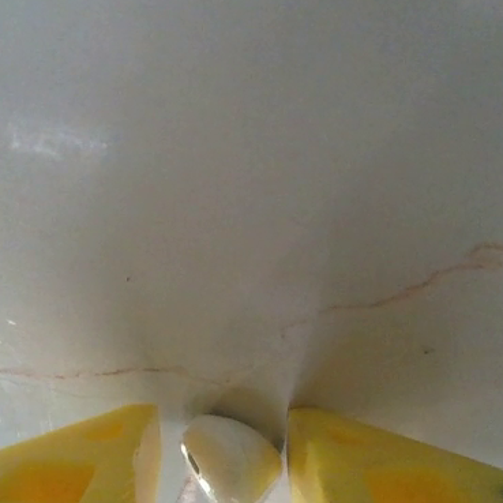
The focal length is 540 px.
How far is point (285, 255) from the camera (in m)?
0.07
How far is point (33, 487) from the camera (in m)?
0.07
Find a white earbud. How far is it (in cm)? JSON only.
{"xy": [235, 464], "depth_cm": 9.0}
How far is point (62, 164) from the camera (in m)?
0.07
